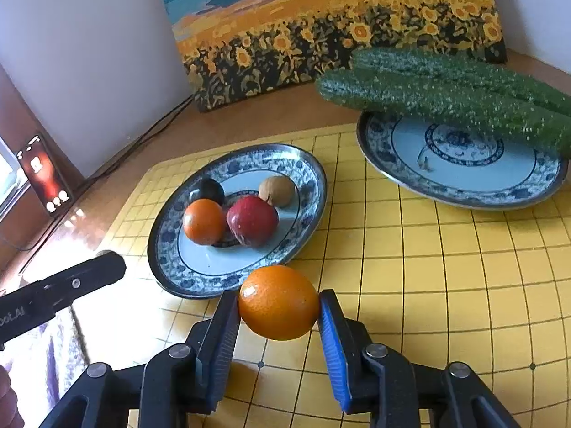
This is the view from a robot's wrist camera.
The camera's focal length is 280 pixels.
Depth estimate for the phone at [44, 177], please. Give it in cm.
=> The phone at [44, 177] sits about 39.2 cm away.
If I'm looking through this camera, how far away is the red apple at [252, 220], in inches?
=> Roughly 6.5 in.
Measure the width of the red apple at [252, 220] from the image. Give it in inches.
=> Close to 1.2 in.
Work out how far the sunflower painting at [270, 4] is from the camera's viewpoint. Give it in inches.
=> Roughly 11.9 in from the viewpoint.
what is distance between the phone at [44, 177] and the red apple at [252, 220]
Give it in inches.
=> Somewhere around 19.5 in.
